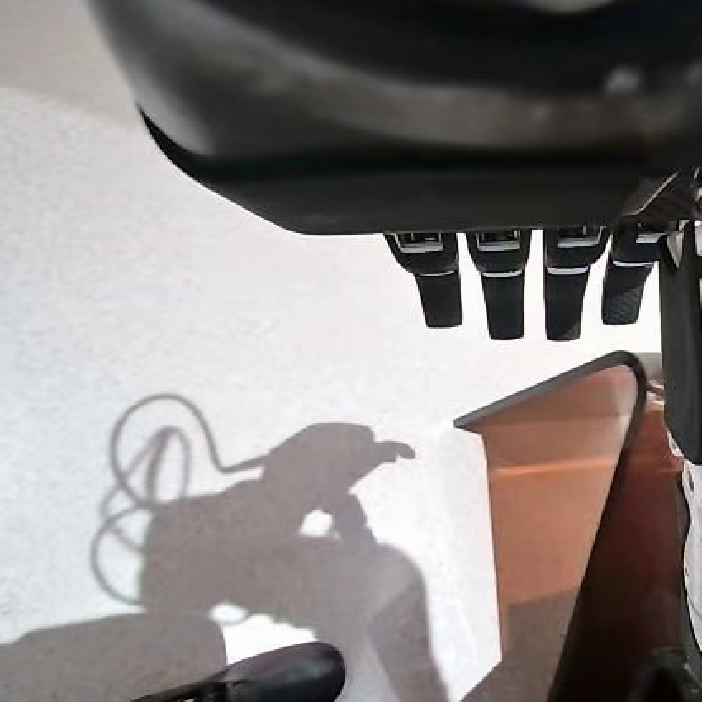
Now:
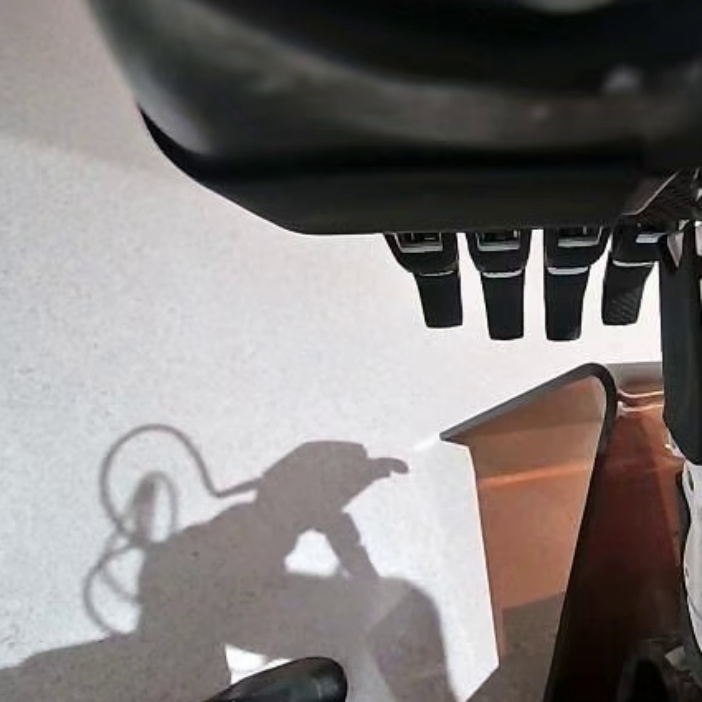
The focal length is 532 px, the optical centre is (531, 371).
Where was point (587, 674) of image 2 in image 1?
[595, 677]
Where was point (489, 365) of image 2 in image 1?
[503, 355]
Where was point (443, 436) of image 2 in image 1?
[456, 423]
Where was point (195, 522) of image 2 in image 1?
[200, 497]
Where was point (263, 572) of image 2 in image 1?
[266, 552]
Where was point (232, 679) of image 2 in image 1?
[228, 661]
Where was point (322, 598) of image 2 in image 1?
[325, 582]
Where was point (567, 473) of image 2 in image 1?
[584, 467]
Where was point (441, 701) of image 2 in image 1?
[441, 694]
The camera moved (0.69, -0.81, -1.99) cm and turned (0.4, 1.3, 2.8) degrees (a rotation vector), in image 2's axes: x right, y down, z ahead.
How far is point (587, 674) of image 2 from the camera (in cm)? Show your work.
In image 1: (595, 677)
Lens distortion: small
With the camera's turn undone = (595, 677) rotated by (-0.4, -1.3, -2.8) degrees = (598, 678)
Disparity in x = 598 - 587 = 11 px
Pixels from centre = 598 - 531 = 67 px
Depth = (focal length · move right - pixels from centre · move ahead) / disparity = (532 · 0.69 - 67 · (-1.99)) / 11 = (367.08 - (-133.33)) / 11 = 500.41 / 11 = 45.5 cm
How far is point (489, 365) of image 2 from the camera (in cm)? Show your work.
In image 1: (503, 355)
Lens distortion: small
With the camera's turn undone = (503, 355) rotated by (-0.4, -1.3, -2.8) degrees = (490, 360)
Disparity in y = 360 - 365 = -5 px, too small to triangulate
Depth ≈ 71.4 cm
